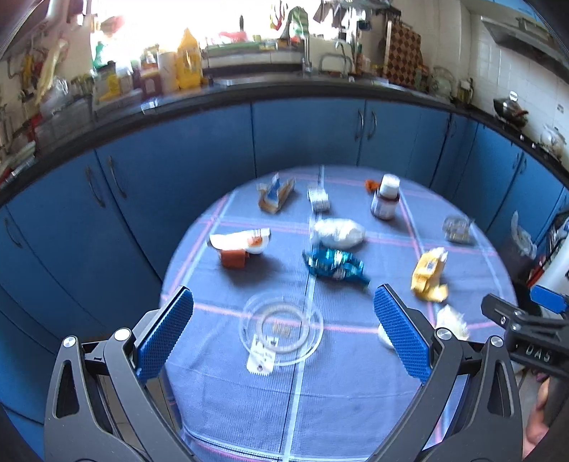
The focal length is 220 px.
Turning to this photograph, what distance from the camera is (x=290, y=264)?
0.291 m

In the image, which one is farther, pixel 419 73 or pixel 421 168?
pixel 419 73

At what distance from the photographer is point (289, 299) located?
253 mm

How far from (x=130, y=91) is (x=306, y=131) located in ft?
2.156

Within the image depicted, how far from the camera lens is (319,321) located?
232 millimetres

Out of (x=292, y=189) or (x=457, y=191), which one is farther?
(x=457, y=191)

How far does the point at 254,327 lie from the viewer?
226 millimetres

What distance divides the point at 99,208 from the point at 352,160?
0.775 m

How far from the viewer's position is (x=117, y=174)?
0.384 m

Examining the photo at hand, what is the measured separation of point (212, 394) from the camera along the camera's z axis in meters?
0.167

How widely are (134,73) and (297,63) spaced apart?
755 millimetres

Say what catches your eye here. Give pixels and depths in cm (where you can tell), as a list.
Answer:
- orange-white packet [241,246]: 26.4 cm
- yellow wrapper [429,274]: 25.0 cm
- clear plastic lid [280,326]
- crumpled blue wrapper [334,265]: 25.7 cm
- blue checked cloth [356,392]: 16.8 cm
- white bag [338,233]: 30.0 cm

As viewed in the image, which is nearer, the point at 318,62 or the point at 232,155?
the point at 232,155

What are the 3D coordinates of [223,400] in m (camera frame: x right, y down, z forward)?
(-0.059, 0.166, 0.164)

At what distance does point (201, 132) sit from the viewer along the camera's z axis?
434 mm

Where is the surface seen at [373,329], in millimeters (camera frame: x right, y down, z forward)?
(101, 113, 220)

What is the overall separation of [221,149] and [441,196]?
1.597 metres

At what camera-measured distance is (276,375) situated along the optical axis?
0.610ft
